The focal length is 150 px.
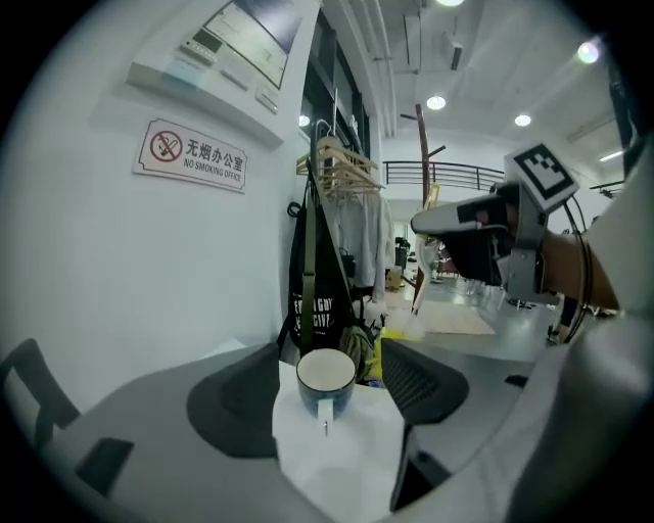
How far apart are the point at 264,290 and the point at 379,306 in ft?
3.54

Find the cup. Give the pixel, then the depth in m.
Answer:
(325,376), 0.165 m

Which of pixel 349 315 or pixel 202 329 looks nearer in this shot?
pixel 202 329

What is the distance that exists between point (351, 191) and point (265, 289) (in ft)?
2.80

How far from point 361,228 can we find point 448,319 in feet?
6.67

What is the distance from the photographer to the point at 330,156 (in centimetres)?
66.2

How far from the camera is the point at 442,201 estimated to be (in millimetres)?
4014

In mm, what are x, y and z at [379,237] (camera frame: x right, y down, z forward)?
(341, -187, 1023)

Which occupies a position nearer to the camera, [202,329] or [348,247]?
[202,329]

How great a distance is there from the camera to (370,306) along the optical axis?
1.25 m

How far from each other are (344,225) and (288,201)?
649mm

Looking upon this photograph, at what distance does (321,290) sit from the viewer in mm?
443

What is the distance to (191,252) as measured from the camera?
0.24 metres

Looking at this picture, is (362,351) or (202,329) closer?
(202,329)

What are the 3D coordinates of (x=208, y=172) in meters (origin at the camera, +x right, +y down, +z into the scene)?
(-0.255, -0.196, 0.247)

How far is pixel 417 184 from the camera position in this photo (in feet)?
13.86

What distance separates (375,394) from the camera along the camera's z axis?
0.689 ft

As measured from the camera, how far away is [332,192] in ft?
3.35
